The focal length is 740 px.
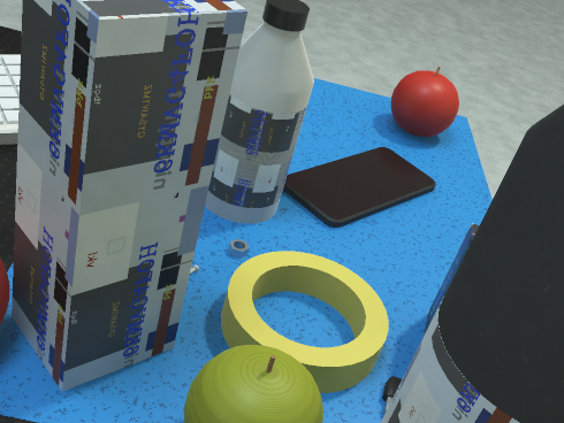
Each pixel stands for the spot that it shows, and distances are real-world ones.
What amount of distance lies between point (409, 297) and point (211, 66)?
0.278 meters

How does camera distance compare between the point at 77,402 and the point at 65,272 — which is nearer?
the point at 65,272

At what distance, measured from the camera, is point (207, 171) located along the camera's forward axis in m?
0.371

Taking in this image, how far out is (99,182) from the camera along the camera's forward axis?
1.077 feet

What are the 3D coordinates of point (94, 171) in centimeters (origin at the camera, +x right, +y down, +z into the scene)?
(-8.2, -1.7, 32.3)

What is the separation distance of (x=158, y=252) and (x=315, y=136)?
357 millimetres

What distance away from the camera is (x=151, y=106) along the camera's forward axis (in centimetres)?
32.2

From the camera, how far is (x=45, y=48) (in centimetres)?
32.1

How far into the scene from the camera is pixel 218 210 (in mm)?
566

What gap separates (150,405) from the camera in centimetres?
40.7

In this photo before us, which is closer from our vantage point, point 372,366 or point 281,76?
point 372,366

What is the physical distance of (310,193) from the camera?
0.610 metres

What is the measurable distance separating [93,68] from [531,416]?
8.13 inches

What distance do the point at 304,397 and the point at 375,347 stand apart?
4.23 inches

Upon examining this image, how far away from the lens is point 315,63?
2.656 metres

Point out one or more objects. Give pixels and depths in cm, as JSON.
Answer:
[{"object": "phone", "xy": [357, 186], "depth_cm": 63.8}, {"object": "box", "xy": [114, 154], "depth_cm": 32.4}, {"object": "bottle", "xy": [263, 116], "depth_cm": 51.5}]

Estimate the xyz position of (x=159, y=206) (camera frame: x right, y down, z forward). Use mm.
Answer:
(-60, -3, 363)
